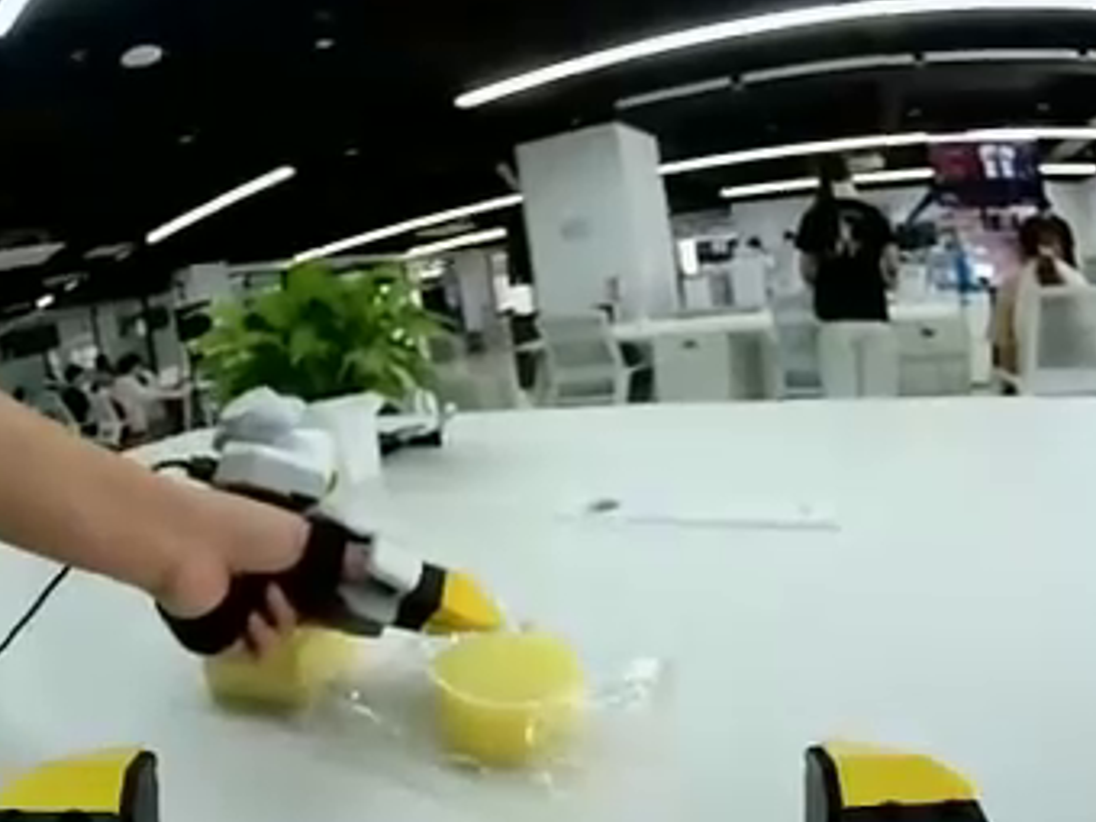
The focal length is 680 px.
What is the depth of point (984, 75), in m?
3.88
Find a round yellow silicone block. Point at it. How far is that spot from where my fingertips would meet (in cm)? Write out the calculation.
Where the fingertips would meet: pixel (535, 737), depth ≈ 12.8 cm
Round yellow silicone block: pixel (514, 688), depth ≈ 32.4 cm
Ahead = object depth - fingertip depth = 32.4 - 12.8 = 19.6 cm
Right of the fingertips ≈ 0.6 cm
Down from the fingertips ≈ 5.8 cm
Total distance = sqrt(ahead^2 + right^2 + down^2) = sqrt(19.6^2 + 0.6^2 + 5.8^2) = 20.4 cm
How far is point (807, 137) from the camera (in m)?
5.19
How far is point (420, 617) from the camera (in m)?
0.38
